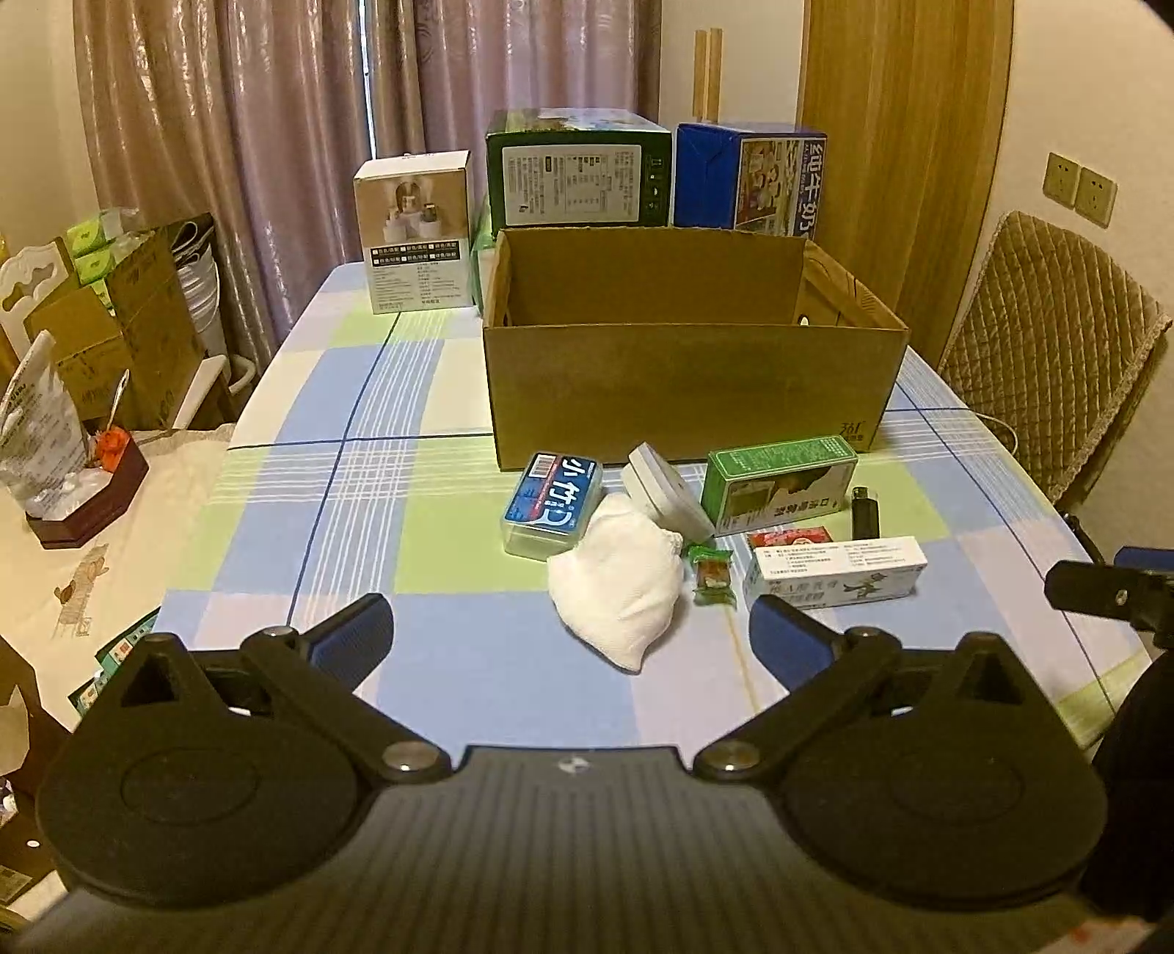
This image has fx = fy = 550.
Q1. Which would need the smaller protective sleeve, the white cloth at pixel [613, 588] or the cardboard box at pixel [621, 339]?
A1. the white cloth

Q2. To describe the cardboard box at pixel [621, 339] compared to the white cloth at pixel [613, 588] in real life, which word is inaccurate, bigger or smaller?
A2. smaller

